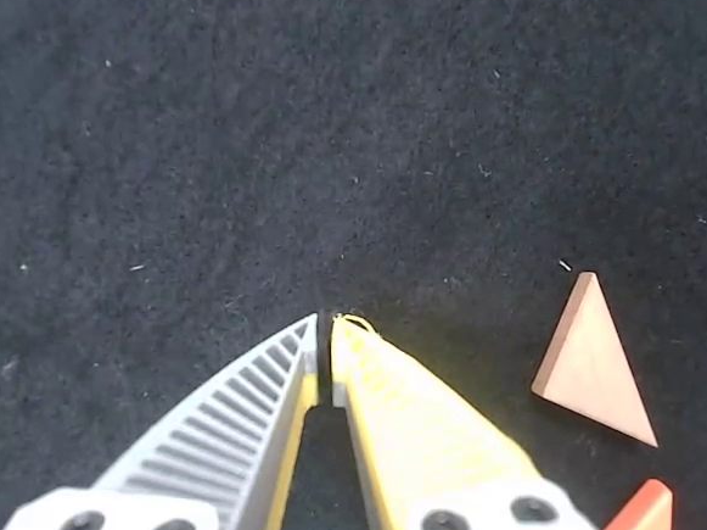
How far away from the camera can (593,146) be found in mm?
151

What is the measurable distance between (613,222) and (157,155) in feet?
0.403

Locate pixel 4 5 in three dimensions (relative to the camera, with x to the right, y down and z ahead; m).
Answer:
(-0.089, -0.066, 0.138)

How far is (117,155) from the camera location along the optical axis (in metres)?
0.141

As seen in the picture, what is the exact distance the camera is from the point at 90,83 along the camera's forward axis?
0.140 m

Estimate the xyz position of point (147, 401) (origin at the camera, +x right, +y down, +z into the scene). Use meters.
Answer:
(-0.052, 0.034, 0.141)

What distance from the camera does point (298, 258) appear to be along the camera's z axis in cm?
14.4

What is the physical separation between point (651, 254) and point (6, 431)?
0.572ft

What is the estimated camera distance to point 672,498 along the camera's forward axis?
154 mm

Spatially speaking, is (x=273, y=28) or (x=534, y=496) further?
(x=273, y=28)

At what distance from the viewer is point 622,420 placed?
14.8cm

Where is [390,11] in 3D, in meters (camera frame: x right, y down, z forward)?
(0.010, -0.067, 0.146)

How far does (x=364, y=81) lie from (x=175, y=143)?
2.04 inches

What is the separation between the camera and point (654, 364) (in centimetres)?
15.3

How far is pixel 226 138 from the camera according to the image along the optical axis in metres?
0.143

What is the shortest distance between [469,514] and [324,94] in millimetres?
107

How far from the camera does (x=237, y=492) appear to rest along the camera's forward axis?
0.080m

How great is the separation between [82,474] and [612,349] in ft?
0.456

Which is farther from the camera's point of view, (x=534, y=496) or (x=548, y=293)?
(x=548, y=293)

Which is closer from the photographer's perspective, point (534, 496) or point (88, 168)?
point (534, 496)

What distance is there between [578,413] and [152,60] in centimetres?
14.6
